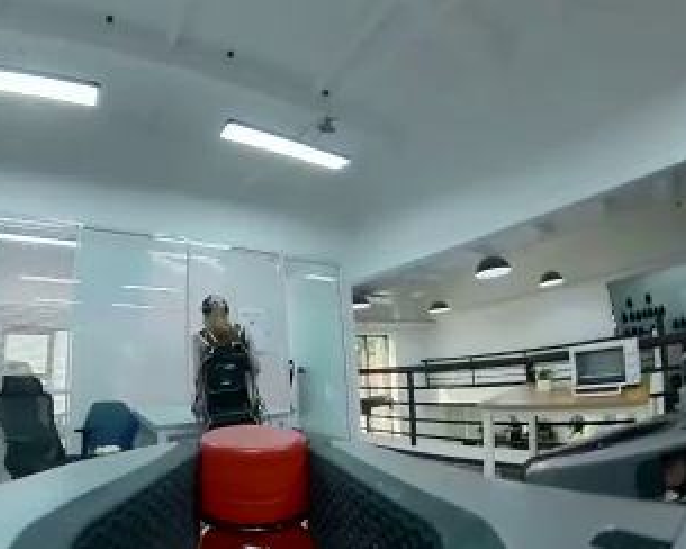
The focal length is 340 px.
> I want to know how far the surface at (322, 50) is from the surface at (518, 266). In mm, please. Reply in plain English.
Taking depth into account, the surface at (322, 50) and the surface at (518, 266) are 4929 mm apart.
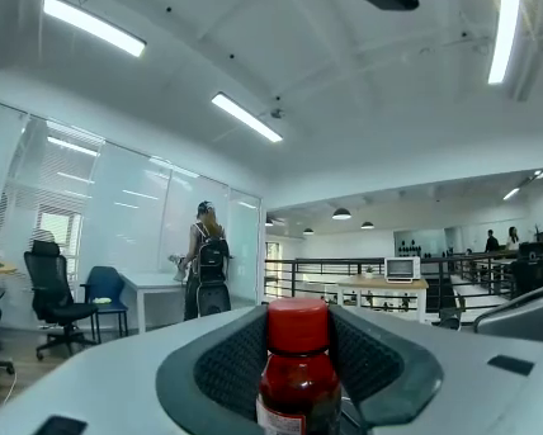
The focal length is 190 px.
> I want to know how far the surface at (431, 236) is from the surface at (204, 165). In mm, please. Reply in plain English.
Taking depth into account, the surface at (431, 236) and the surface at (204, 165) are 5832 mm apart.
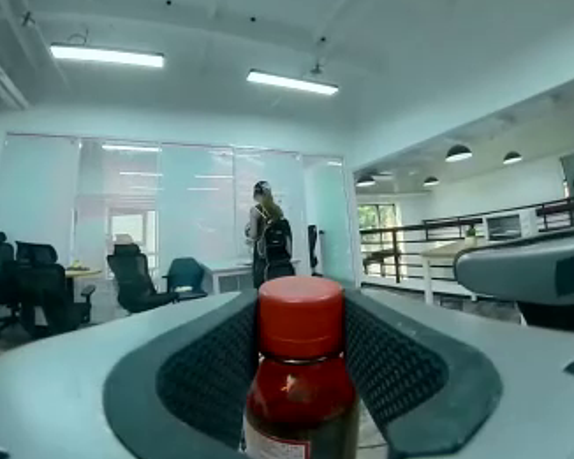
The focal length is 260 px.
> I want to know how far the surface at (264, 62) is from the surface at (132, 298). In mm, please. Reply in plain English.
Taking depth into account, the surface at (264, 62) and the surface at (132, 298) are 3567 mm apart.
